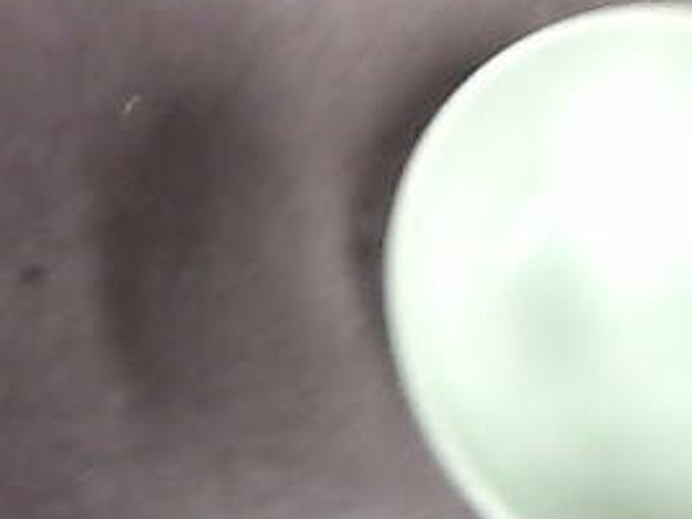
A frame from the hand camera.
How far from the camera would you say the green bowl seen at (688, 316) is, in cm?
29.9 cm
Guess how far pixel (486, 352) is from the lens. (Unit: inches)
11.2 in
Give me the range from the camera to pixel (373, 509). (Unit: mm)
274 mm
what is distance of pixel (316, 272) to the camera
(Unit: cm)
29.0 cm
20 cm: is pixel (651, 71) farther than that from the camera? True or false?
true
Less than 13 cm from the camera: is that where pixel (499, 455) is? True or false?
false
